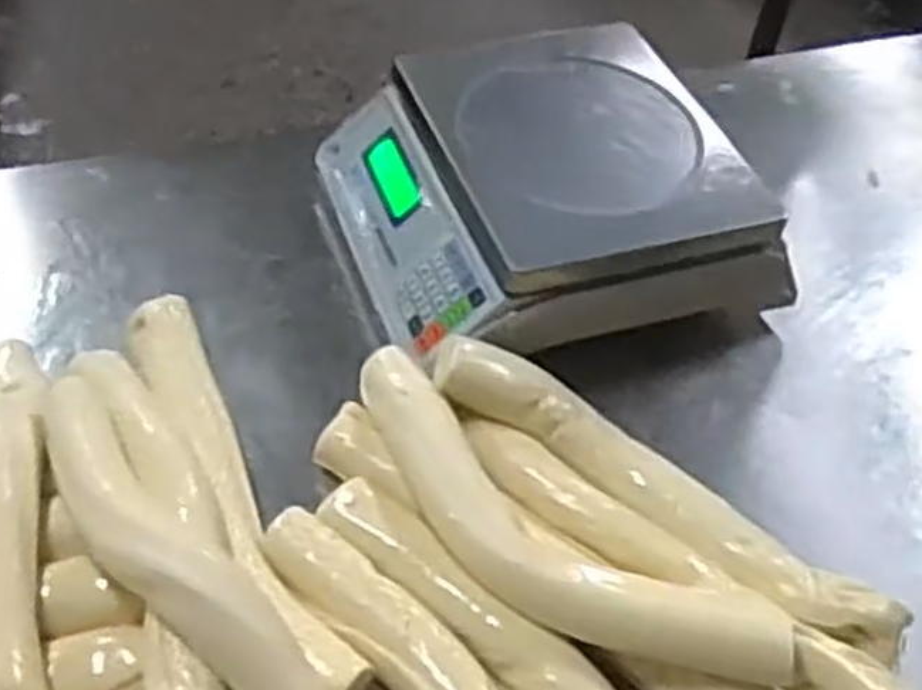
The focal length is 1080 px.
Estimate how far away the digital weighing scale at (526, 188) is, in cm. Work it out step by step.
Opposite edges: (341, 239), (750, 164)
Actual size ≈ 35.1 cm
Size in pixels = √((750 − 341)² + (239 − 164)²) = 416 px
Depth = focal length × actual size / size in pixels = 1080 × 35.1 / 416 = 91.1 cm
